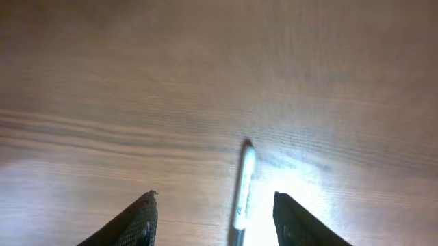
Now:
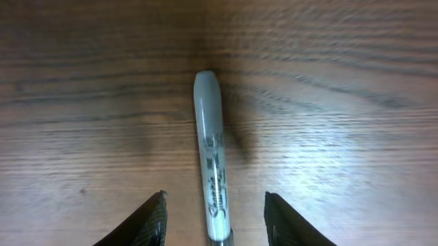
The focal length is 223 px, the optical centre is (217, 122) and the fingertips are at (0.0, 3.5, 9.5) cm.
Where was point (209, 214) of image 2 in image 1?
[237, 212]
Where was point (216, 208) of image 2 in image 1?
[241, 209]
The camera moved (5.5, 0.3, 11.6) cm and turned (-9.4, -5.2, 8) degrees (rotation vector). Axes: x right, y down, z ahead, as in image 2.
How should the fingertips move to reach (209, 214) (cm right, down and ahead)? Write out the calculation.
In image 1: (237, 212)
Lens distortion: small
With the camera's turn undone = (237, 212) rotated by (9.4, 5.2, -8) degrees = (266, 168)
Shift in x = 266 - 209 = 57 px
Pixels from centre = 266 - 217 = 49 px
Depth = (focal length * move right - pixels from centre * move ahead) / shift = (223 * 5.5 - 49 * 11.6) / 57 = (1226.5 - 568.4) / 57 = 658.1 / 57 = 11.5 cm
Right of the camera = (x - centre x) * depth / focal length = (209 - 217) * 11.5 / 223 = -0.4 cm
Down from the camera = (y - centre y) * depth / focal length = (214 - 122) * 11.5 / 223 = 4.7 cm
From the fingertips = (right, down, depth) - fingertips = (-0.4, 4.7, 11.5) - (0.0, 3.5, 9.5) = (-0.4, 1.2, 2.0) cm
Between the fingers? no
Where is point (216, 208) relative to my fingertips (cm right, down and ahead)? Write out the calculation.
In image 1: (241, 209)
Lens distortion: small
With the camera's turn undone = (241, 209) rotated by (9.4, 5.2, -8) degrees = (269, 165)
Shift in x = 269 - 216 = 53 px
Pixels from centre = 269 - 217 = 52 px
Depth = (focal length * move right - pixels from centre * move ahead) / shift = (223 * 5.5 - 52 * 11.6) / 53 = (1226.5 - 603.2) / 53 = 623.3 / 53 = 11.8 cm
Right of the camera = (x - centre x) * depth / focal length = (216 - 217) * 11.8 / 223 = -0.1 cm
Down from the camera = (y - centre y) * depth / focal length = (208 - 122) * 11.8 / 223 = 4.6 cm
From the fingertips = (right, down, depth) - fingertips = (-0.1, 4.6, 11.8) - (0.0, 3.5, 9.5) = (-0.1, 1.1, 2.3) cm
Between the fingers? no
